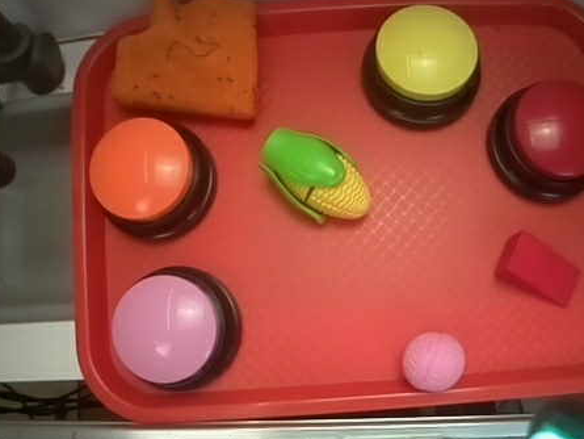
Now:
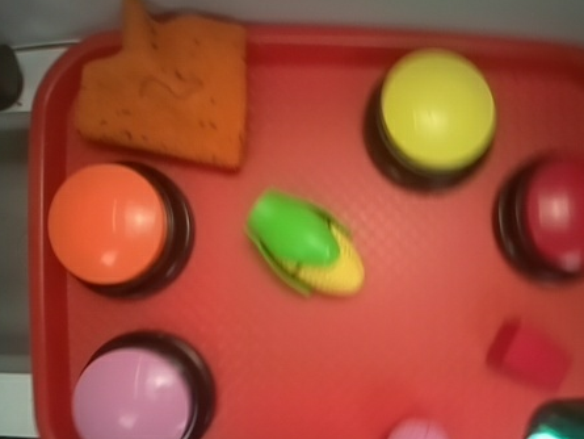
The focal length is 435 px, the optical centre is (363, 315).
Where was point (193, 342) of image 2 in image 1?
[220, 276]
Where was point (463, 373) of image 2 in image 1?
[474, 292]
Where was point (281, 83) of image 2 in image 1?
[287, 48]
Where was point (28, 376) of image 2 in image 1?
[72, 321]
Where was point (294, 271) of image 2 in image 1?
[306, 197]
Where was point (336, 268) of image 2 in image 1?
[345, 191]
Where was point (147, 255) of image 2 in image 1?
[175, 194]
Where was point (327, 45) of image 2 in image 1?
[325, 11]
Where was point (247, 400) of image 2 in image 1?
[271, 327]
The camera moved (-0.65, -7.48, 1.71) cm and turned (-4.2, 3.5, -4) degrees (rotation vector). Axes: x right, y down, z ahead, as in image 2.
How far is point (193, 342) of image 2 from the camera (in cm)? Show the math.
Same point in image 1: (220, 276)
Lens distortion: small
Without the rotation = (220, 276) rotated by (4.2, -3.5, 4) degrees = (193, 231)
Parallax in y = 231 − 342 = -111 px
Pixels from centre = 231 − 315 = -84 px
Depth = (focal length × move down − pixels from centre × move ahead) / parallax = (435 × (-7.48) − (-84) × 1.71) / (-111) = (-3253.8 − (-143.64)) / (-111) = -3110.16 / (-111) = 28.0 cm
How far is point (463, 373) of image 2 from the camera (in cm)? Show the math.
Same point in image 1: (474, 292)
Lens distortion: small
Without the rotation = (474, 292) rotated by (4.2, -3.5, 4) degrees = (449, 267)
Parallax in y = 267 − 373 = -106 px
Pixels from centre = 267 − 315 = -48 px
Depth = (focal length × move down − pixels from centre × move ahead) / parallax = (435 × (-7.48) − (-48) × 1.71) / (-106) = (-3253.8 − (-82.08)) / (-106) = -3171.72 / (-106) = 29.9 cm
